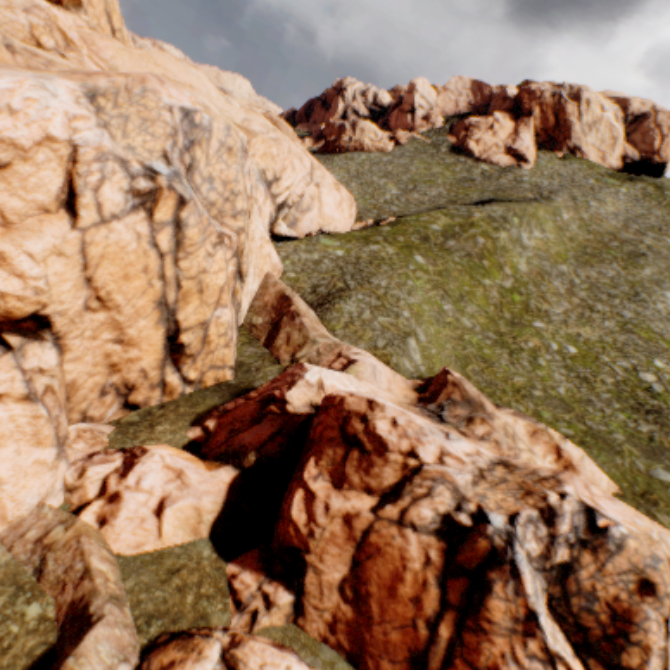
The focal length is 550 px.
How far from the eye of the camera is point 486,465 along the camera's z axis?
71.6ft

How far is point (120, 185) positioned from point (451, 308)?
29613mm

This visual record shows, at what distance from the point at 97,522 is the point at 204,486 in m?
4.39

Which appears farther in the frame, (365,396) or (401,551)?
(365,396)

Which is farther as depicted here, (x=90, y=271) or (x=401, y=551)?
(x=90, y=271)

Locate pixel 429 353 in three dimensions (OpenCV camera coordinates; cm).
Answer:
(644, 124, 3918)

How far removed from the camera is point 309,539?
1965cm

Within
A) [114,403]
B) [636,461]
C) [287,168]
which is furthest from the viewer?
[287,168]

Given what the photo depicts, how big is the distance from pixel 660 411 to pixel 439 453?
90.2ft

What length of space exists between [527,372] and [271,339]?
20.1 m

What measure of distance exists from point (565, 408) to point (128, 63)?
3911cm

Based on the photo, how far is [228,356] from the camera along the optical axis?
1231 inches

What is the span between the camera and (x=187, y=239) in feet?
84.1

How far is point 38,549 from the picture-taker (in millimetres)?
18583

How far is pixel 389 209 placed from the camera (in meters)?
69.6

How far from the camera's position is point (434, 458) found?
70.1ft

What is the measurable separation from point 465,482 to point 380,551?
402 centimetres

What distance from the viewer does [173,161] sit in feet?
81.6

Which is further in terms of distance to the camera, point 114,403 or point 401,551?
point 114,403

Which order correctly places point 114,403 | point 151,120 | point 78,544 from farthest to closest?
point 114,403
point 151,120
point 78,544

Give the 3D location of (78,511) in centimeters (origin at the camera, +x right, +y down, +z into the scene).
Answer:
(-999, 686, 2075)

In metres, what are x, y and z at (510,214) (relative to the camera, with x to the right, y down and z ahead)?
(18.53, -12.89, 60.74)

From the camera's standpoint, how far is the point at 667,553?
19094mm
